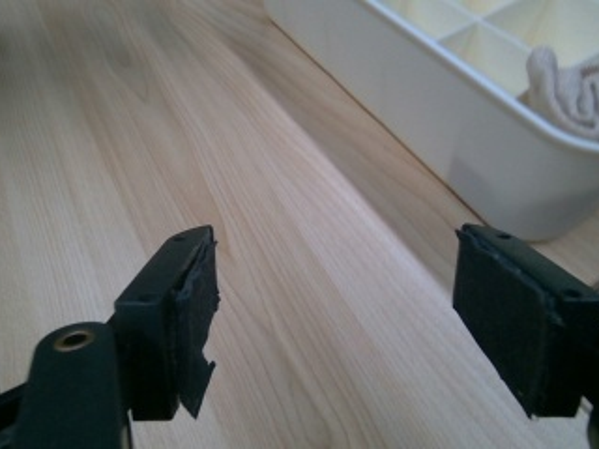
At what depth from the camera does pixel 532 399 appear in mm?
72

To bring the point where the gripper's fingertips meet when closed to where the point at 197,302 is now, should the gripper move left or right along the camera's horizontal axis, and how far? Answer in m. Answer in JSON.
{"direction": "left", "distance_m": 0.030}

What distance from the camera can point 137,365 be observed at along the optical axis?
0.226 feet

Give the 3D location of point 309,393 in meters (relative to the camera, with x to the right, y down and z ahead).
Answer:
(0.004, 0.073, 0.175)

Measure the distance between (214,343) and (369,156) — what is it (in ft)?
0.45

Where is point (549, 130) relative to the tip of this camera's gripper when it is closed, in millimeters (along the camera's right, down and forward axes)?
(79, -40, 30)

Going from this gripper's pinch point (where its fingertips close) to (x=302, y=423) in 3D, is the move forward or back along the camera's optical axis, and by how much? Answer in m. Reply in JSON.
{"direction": "forward", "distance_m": 0.056}

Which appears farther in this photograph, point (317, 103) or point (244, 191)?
point (317, 103)

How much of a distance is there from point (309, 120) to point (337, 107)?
21 mm

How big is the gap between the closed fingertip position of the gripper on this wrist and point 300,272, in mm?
96

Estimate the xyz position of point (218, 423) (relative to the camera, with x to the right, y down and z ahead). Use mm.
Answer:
(-34, 84, 171)

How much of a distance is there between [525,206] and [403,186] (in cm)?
6.7

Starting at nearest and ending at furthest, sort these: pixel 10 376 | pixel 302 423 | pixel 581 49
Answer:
pixel 302 423
pixel 10 376
pixel 581 49

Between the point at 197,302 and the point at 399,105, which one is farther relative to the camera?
the point at 399,105

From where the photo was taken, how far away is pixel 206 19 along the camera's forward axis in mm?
339

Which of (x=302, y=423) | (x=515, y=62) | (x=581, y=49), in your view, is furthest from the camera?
(x=581, y=49)

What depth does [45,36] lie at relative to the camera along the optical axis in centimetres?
34.6

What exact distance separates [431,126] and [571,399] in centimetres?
16.0

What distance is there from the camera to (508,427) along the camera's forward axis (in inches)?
6.36

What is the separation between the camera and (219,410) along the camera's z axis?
0.571 feet

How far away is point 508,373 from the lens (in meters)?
0.08

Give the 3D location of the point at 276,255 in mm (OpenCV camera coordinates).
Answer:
(-12, 16, 213)

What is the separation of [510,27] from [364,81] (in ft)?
0.32

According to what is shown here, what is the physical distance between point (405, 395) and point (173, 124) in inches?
8.51

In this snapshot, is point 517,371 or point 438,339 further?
point 438,339

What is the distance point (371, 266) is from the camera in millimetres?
205

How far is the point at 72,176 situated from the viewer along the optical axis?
25.5 cm
